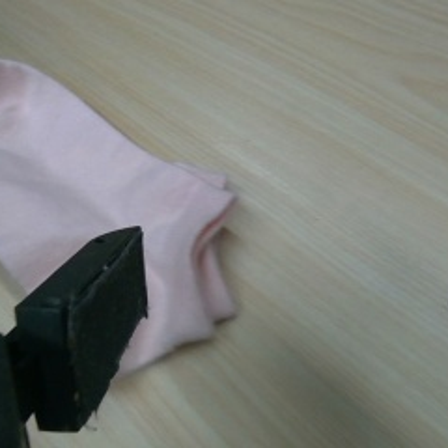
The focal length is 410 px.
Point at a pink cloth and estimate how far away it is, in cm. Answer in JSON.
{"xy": [25, 165], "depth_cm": 20.4}
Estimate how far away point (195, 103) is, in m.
0.218
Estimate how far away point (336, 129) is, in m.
0.203
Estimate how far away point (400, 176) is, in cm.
18.8
